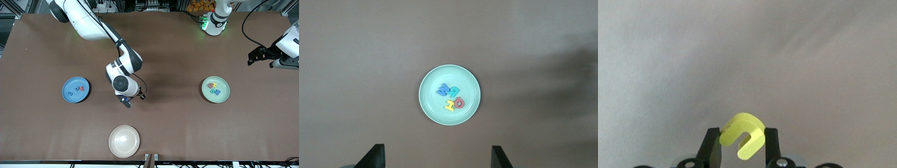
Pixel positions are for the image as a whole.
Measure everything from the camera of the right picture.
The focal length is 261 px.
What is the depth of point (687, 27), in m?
0.237
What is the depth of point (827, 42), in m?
0.246
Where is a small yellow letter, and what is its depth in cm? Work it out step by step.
Pixel: (742, 130)
Edges: (729, 121), (759, 149)
Size in pixels = √((759 − 729)² + (149 − 121)²) = 41 px
Real size ≈ 2.4 cm
Distance from the camera = focal length × real size ÷ size in pixels = 261 × 2.4 ÷ 41 = 15.3 cm
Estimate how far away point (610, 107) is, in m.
0.262
